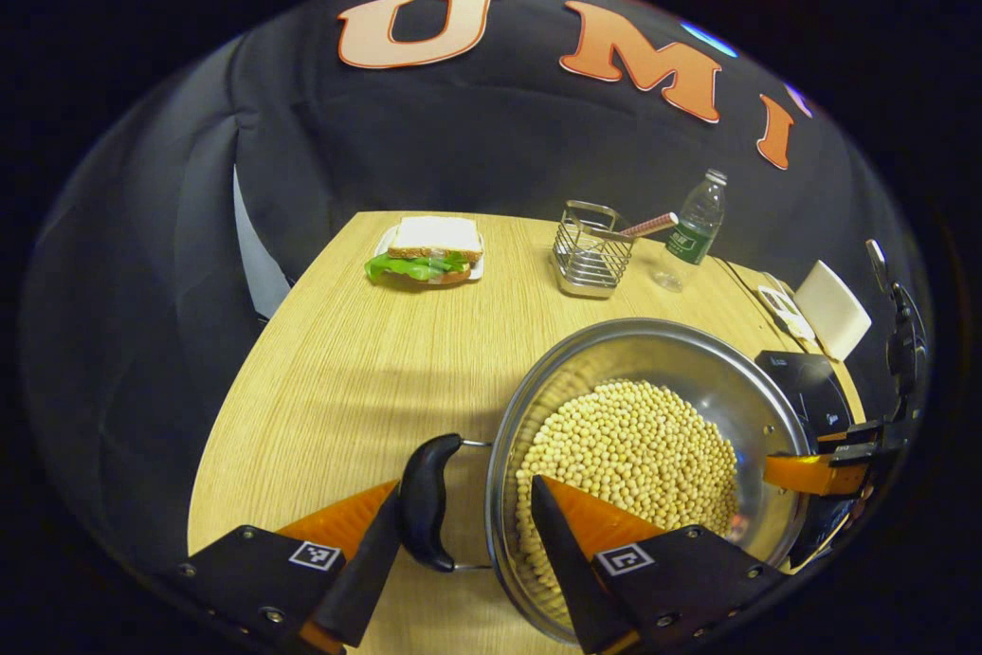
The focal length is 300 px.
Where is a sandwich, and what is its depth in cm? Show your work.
Position in the image: (434, 251)
Opposite edges: (386, 248), (482, 252)
Size in the image = sqrt((482 - 386)^2 + (252 - 248)^2) = 96 px
Physical size: about 10.8 cm
Depth = focal length * physical size / size in the image = 300 * 10.8 / 96 = 33.8 cm
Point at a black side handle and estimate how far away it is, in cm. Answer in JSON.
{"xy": [421, 485], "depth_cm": 12.5}
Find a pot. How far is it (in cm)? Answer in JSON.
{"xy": [653, 351], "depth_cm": 21.6}
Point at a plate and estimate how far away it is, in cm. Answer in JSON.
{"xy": [476, 275], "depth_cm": 35.0}
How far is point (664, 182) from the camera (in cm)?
45.9
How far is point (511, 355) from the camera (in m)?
0.276
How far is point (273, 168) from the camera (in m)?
0.429
